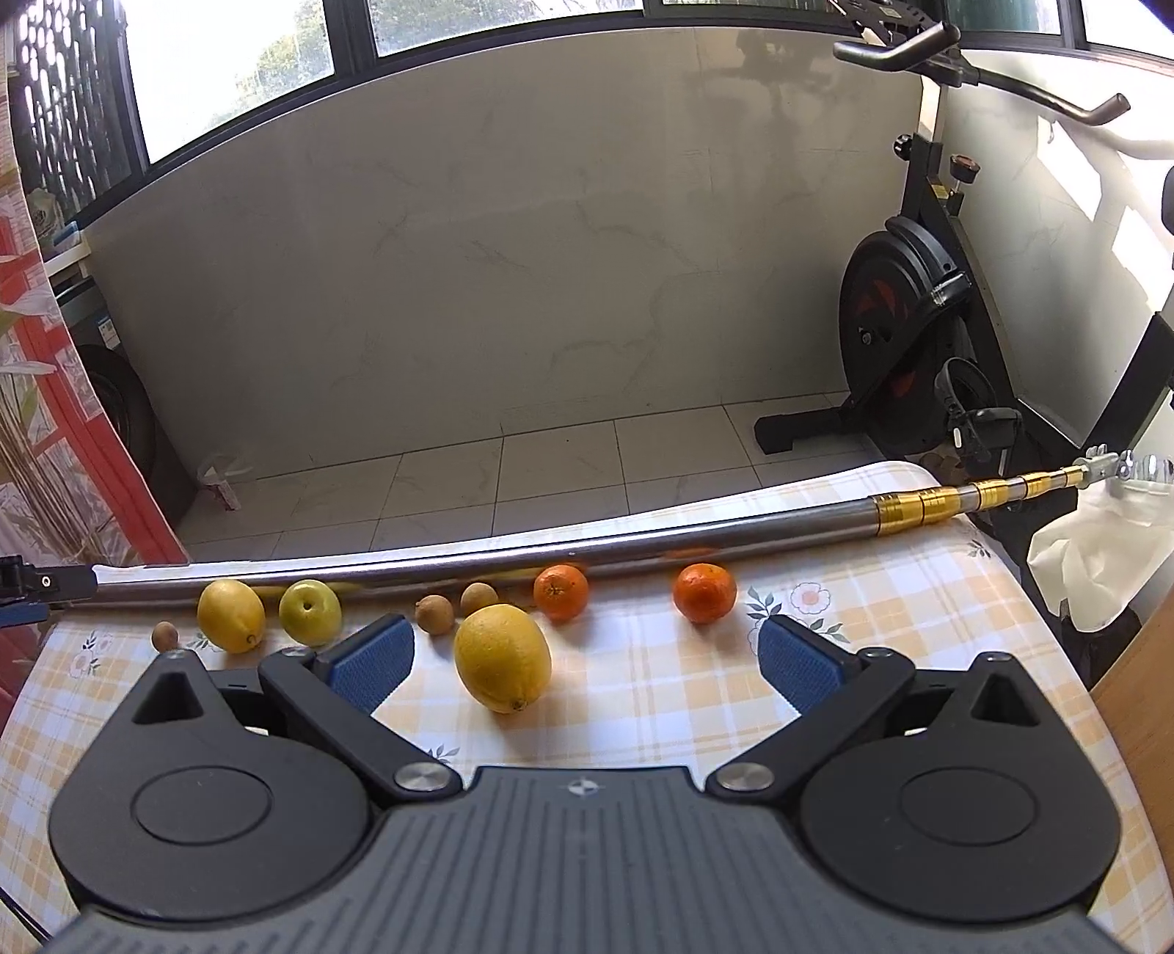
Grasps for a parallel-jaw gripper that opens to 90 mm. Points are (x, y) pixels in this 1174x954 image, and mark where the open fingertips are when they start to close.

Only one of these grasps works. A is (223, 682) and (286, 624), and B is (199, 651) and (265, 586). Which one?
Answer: B

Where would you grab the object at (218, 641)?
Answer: [[204, 655], [271, 594]]

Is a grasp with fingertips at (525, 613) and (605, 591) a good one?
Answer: Yes

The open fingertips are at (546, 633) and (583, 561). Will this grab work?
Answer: No

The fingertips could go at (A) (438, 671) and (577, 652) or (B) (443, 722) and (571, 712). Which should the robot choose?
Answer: A

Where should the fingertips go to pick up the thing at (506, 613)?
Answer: [[449, 694], [565, 642]]

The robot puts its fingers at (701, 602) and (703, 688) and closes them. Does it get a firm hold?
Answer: No

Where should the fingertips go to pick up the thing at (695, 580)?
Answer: [[642, 607], [760, 589]]

